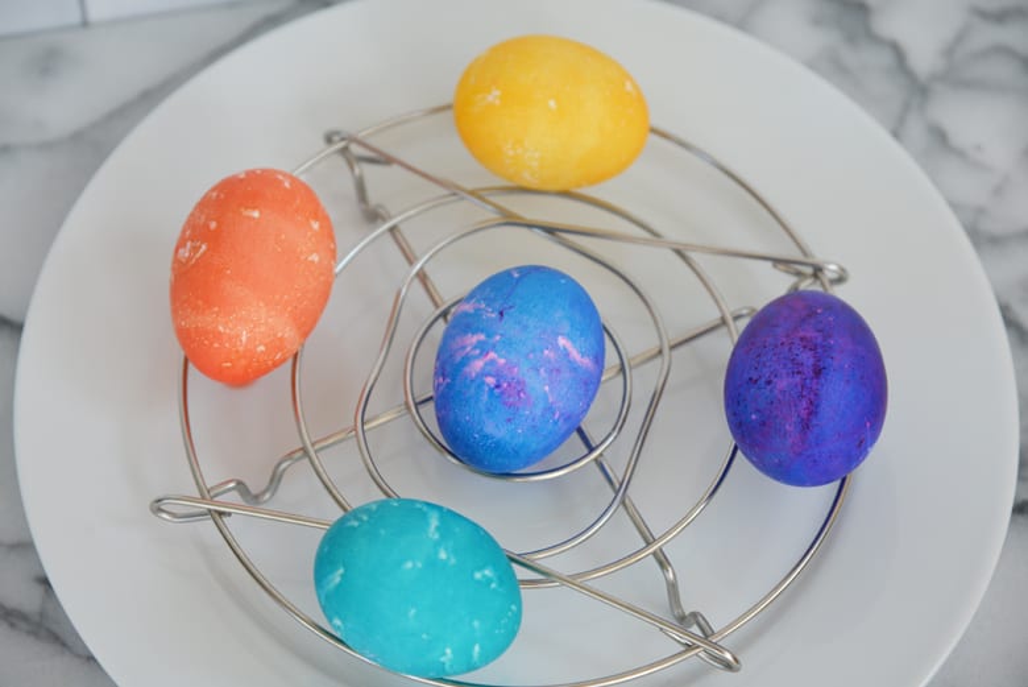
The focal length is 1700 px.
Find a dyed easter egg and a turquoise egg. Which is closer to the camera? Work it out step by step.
Dyed easter egg: at (251, 274), depth ≈ 45.3 cm
Turquoise egg: at (417, 588), depth ≈ 41.1 cm
Comparison: 41.1 < 45.3
Closer: turquoise egg
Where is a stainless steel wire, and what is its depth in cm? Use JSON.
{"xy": [593, 448], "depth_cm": 47.2}
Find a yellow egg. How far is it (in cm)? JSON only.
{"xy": [550, 112], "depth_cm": 48.9}
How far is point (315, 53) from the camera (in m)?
0.549
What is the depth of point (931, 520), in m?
0.466
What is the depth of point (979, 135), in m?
0.577
